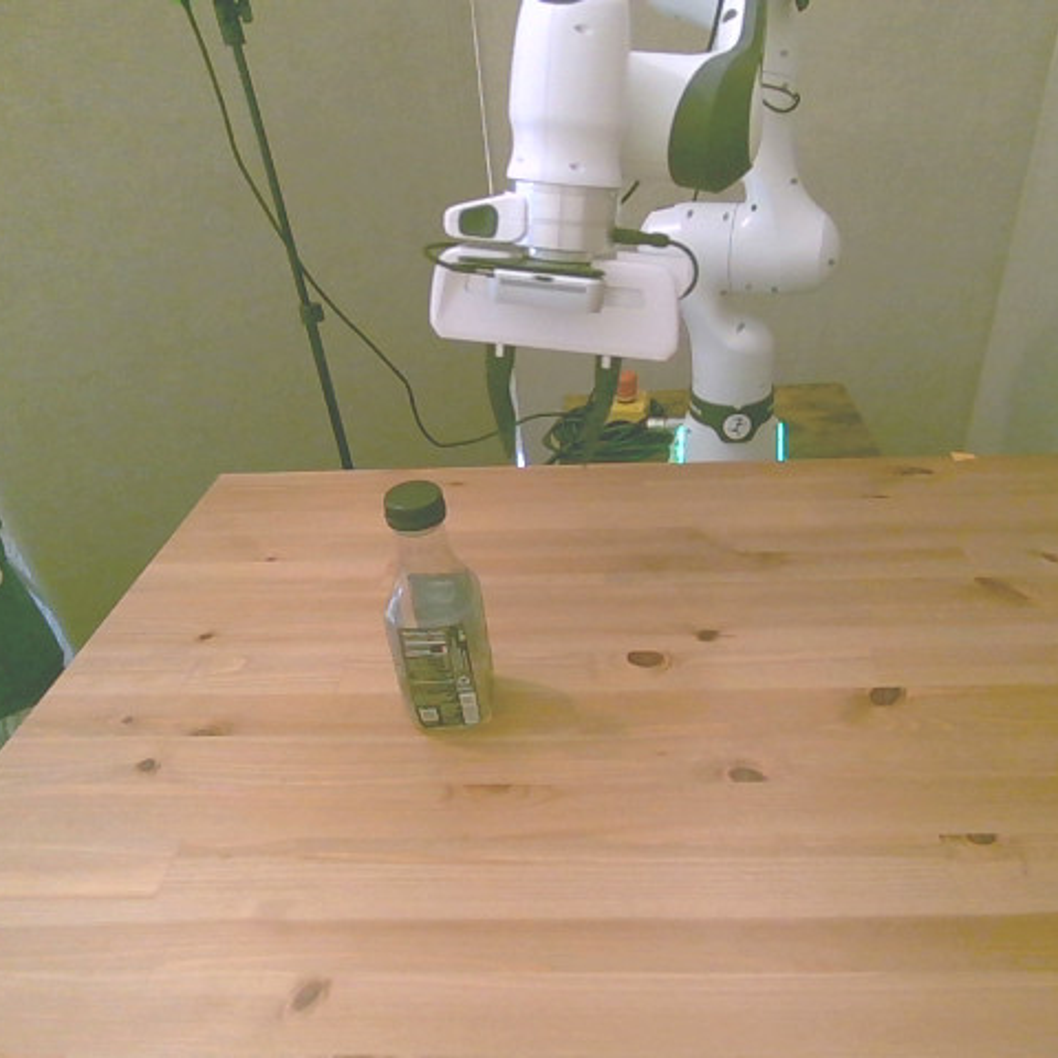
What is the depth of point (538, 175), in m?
0.614
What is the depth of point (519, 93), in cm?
60.4
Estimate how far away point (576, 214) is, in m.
0.623
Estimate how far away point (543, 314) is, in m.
0.677
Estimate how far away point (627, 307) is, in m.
0.668
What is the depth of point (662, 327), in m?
0.670
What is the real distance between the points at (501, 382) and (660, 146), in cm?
22.0
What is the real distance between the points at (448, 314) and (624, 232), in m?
0.153
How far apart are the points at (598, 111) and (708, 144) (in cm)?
9.5
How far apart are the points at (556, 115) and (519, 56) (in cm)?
4.9
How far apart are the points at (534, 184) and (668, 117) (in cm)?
12.1
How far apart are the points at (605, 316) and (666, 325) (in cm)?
4.9
